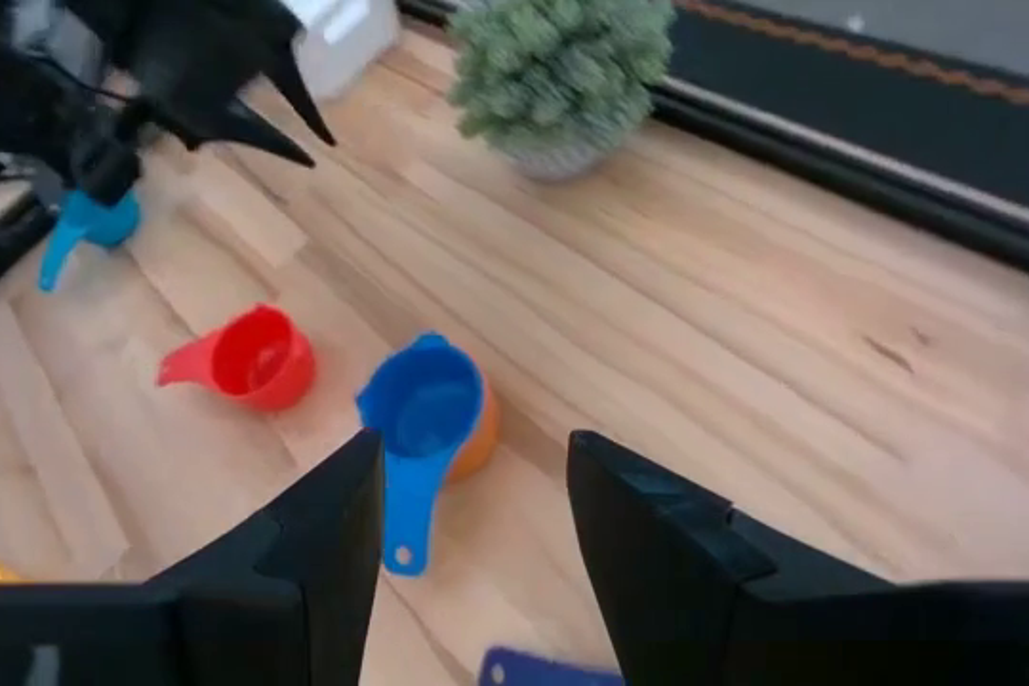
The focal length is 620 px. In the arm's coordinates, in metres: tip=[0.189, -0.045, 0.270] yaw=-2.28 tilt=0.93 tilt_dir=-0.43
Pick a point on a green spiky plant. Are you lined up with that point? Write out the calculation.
Green spiky plant: at (559, 58)
Spot straight below the gripper: (626, 620)
Error right in the image: about 0.019 m (measured parallel to the ground, though from here the point appears left of the landing spot)
Error up in the image: about 0.328 m
Image right, in the arm's axes = (cos(yaw), sin(yaw)) = (cos(-2.28), sin(-2.28)) = (-0.651, -0.759)
Image up, in the arm's axes = (-sin(yaw), cos(yaw)) = (0.759, -0.651)
Move = error right * image right + error up * image up = 0.019 * (-0.651, -0.759) + 0.328 * (0.759, -0.651) = (0.237, -0.228) m
New position = tip + move = (0.189, -0.045) + (0.237, -0.228) = (0.426, -0.273) m
Distance to move = sqrt(0.237^2 + (-0.228)^2) = 0.329 m
Lined up (within 0.02 m)? 0.329 >= 0.02, so no
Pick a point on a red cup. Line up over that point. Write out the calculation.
Red cup: at (250, 361)
Spot straight below the gripper: (626, 620)
Error right in the image: about -0.261 m
Error up in the image: about 0.201 m
Image right, in the arm's axes = (cos(yaw), sin(yaw)) = (cos(-2.28), sin(-2.28)) = (-0.651, -0.759)
Image up, in the arm's axes = (-sin(yaw), cos(yaw)) = (0.759, -0.651)
Move = error right * image right + error up * image up = -0.261 * (-0.651, -0.759) + 0.201 * (0.759, -0.651) = (0.322, 0.067) m
New position = tip + move = (0.189, -0.045) + (0.322, 0.067) = (0.511, 0.022) m
Distance to move = sqrt(0.322^2 + 0.067^2) = 0.329 m
Lined up already (within 0.02 m)? 0.329 >= 0.02, so no
